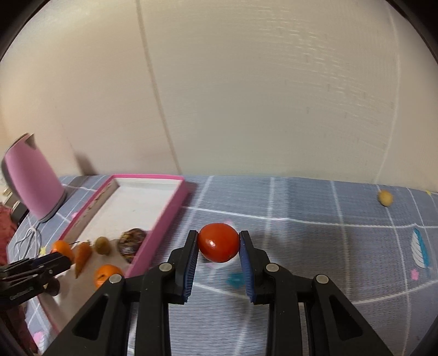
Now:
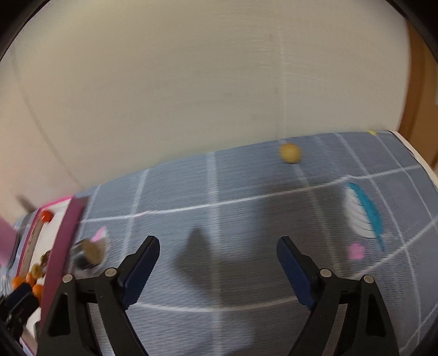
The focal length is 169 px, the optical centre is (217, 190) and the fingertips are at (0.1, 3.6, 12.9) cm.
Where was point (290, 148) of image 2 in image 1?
[388, 195]
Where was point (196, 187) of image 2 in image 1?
[325, 208]
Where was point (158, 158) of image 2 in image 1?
[284, 171]
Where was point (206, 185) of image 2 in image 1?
[332, 207]
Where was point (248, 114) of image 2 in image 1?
[363, 158]
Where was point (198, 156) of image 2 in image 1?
[319, 181]
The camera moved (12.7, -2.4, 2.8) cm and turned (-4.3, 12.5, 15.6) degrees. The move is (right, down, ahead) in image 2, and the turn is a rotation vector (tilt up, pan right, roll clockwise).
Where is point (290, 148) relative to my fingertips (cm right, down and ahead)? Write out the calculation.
Match in image 1: (388, 195)
Lens distortion: too large to triangulate
Estimated depth ≈ 18.3 cm
Right of the camera ≈ 8.7 cm
Down from the camera ≈ -5.0 cm
From the fingertips = (right, down, depth) - fingertips = (8.7, -5.0, 18.3) - (0.1, 3.6, 12.9) = (8.6, -8.6, 5.4) cm
If I closed now, would that point be between the fingertips? no
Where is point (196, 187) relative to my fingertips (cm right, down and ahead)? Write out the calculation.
Match in image 1: (325, 208)
Lens distortion: too large to triangulate
Estimated depth ≈ 19.5 cm
Right of the camera = (x - centre x) · depth / focal length = (196 - 217) · 19.5 / 169 = -2.4 cm
Down from the camera = (y - centre y) · depth / focal length = (187 - 190) · 19.5 / 169 = -0.3 cm
From the fingertips = (right, down, depth) - fingertips = (-2.4, -0.3, 19.5) - (0.1, 3.6, 12.9) = (-2.5, -3.9, 6.6) cm
If I closed now, would that point be between the fingertips? no
